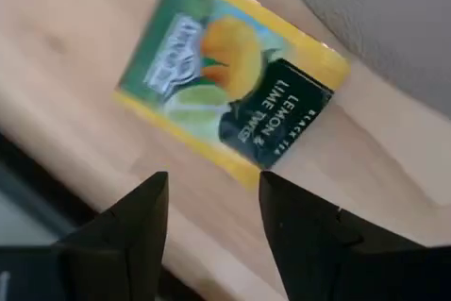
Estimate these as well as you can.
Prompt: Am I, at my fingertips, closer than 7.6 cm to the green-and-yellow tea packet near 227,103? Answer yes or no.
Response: Yes

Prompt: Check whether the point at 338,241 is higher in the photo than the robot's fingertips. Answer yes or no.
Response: No

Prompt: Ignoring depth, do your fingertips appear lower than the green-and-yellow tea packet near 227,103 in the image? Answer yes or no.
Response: Yes

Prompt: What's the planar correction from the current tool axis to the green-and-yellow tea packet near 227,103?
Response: 0.6 cm to the right, 2.4 cm up

